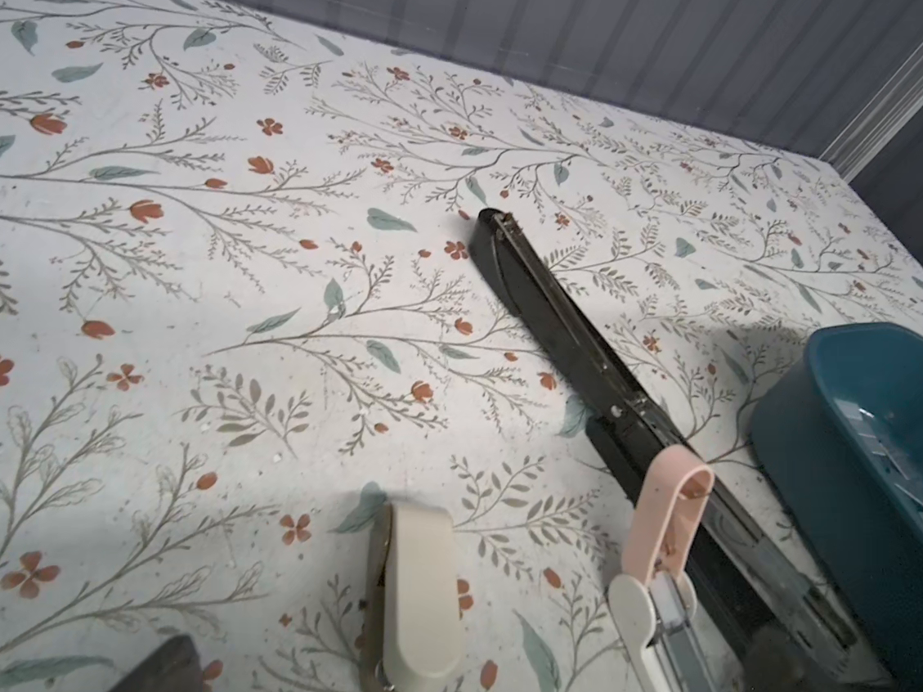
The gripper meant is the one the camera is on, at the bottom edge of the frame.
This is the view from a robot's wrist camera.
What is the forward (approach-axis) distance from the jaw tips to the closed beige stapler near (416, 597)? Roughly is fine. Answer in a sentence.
Looking down the gripper's axis, the fingertips are behind the closed beige stapler near (416, 597) by 3in.

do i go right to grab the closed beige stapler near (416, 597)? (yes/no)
no

